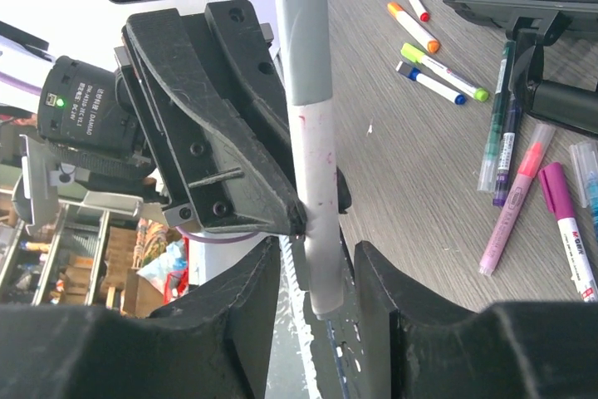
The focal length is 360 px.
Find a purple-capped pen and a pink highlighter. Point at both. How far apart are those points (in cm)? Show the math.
Purple-capped pen: at (514, 114), depth ≈ 28.1 cm
Pink highlighter: at (543, 132), depth ≈ 25.8 cm
Gap in the image plane ≈ 2.1 cm
Depth gap = 28.1 − 25.8 = 2.3 cm
Straight-line distance = √(gap in the image plane² + depth gap²) = √(2.1² + 2.3²) = 3.1 cm
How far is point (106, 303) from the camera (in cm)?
332.5
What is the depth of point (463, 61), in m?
0.344
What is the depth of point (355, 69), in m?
0.501
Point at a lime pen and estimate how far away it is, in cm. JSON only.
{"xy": [411, 53], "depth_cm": 39.8}
